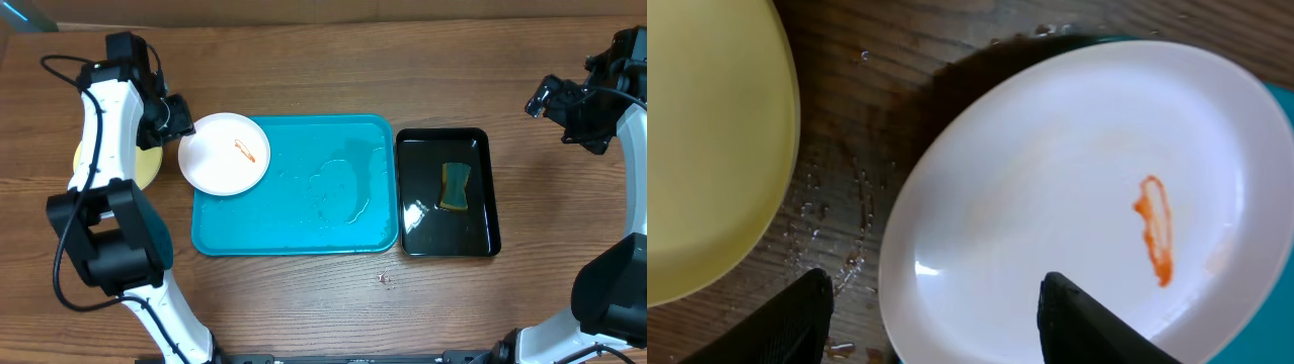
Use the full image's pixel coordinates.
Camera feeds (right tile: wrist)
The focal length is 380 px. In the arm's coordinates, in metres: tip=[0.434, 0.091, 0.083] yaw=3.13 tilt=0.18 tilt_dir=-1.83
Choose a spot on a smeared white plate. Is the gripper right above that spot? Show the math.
Smeared white plate: pixel (1075, 177)
Where the gripper would land: (927, 195)
Offset right in the image ≈ 0.066 m
Offset up in the image ≈ 0.003 m
Image right, in the arm's axes = (cos(yaw), sin(yaw)) = (cos(3.13), sin(3.13)) = (-1.000, 0.012)
Image up, in the arm's axes = (-sin(yaw), cos(yaw)) = (-0.012, -1.000)
Move = offset right × image right + offset up × image up = 0.066 × (-1.000, 0.012) + 0.003 × (-0.012, -1.000) = (-0.066, -0.002) m
New position = tip + move = (0.434, 0.091) + (-0.066, -0.002) = (0.368, 0.089) m
Distance to move = √((-0.066)² + (-0.002)²) = 0.066 m
Lined up (within 0.02 m)? 0.066 ≥ 0.02, so no
